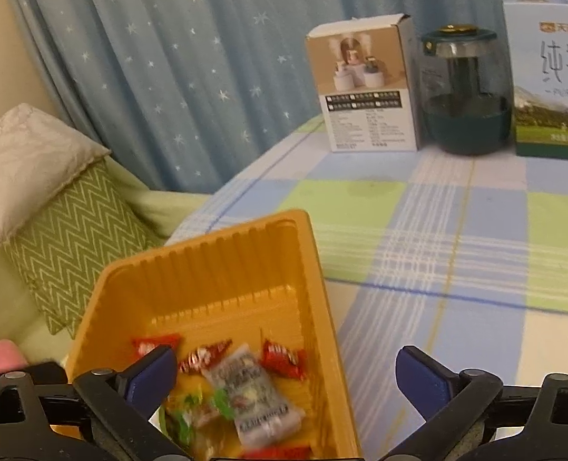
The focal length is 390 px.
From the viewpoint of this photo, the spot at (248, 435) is 231 millimeters away.
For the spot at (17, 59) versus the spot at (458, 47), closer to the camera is the spot at (458, 47).
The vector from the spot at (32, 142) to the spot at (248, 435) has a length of 1067 millimeters.
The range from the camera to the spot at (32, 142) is 943 millimeters.
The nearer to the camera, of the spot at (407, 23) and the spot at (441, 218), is the spot at (441, 218).
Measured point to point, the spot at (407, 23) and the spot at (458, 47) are 98 millimeters apart.
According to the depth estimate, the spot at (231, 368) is 282 millimeters from the camera.
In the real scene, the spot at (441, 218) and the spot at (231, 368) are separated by 259 millimeters, point to point.
